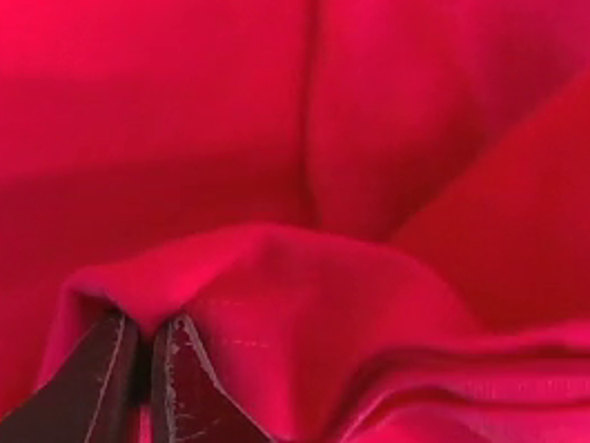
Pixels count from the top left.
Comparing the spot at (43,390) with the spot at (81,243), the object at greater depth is the spot at (81,243).
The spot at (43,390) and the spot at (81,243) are 3.3 in apart.
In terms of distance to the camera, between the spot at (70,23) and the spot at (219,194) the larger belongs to the spot at (219,194).
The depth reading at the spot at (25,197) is 6.8 in.
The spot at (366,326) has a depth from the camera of 6.5 in.
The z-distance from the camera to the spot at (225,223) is 7.8 in.
